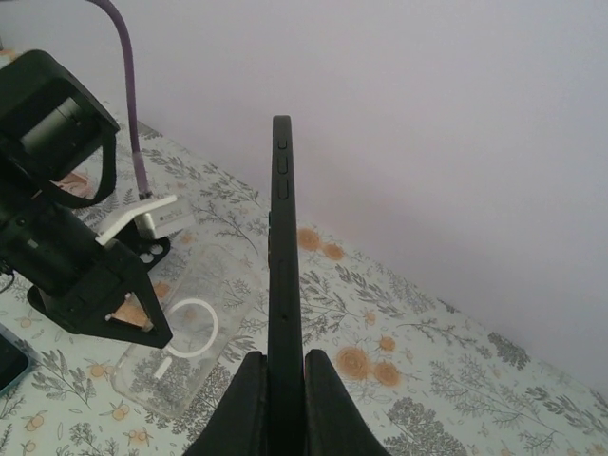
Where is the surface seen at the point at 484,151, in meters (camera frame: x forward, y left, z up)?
(0.429, -0.186, 0.079)

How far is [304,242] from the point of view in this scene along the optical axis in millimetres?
564

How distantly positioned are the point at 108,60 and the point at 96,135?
0.401 m

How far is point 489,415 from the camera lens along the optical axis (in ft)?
1.545

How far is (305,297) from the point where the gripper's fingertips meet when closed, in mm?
413

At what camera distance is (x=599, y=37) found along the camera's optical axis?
338 millimetres

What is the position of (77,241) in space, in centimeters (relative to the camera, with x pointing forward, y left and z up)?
(28.7, 16.5, -1.0)

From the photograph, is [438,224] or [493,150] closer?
[493,150]

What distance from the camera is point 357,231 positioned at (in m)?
0.566

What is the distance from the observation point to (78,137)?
0.869 ft

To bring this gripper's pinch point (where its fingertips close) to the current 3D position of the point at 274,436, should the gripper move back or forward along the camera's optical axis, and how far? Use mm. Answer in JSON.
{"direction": "back", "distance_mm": 18}

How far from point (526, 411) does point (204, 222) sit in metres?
0.456

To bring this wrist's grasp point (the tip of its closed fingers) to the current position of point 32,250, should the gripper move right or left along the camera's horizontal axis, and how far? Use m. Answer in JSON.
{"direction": "left", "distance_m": 0.183}

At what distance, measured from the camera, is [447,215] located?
19.34 inches

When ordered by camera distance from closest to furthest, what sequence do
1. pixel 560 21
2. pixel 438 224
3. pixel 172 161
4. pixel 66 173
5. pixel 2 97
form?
pixel 2 97
pixel 66 173
pixel 560 21
pixel 438 224
pixel 172 161

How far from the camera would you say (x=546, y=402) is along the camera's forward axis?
19.88 inches

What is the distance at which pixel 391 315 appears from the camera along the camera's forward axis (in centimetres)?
52.5

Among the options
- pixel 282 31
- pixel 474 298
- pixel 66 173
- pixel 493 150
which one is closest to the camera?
pixel 66 173

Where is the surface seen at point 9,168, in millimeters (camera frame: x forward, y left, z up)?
(261, 197, 40)

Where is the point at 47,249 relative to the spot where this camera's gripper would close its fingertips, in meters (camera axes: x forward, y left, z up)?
(0.177, 0.175, 0.020)

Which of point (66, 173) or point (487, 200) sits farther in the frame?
point (487, 200)

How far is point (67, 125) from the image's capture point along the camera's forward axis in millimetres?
258

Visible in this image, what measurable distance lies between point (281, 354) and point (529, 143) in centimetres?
40.4

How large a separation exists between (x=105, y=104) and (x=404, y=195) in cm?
48.8

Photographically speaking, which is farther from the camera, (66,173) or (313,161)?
(313,161)

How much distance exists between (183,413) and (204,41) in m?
0.428

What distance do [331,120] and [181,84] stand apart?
0.739 ft
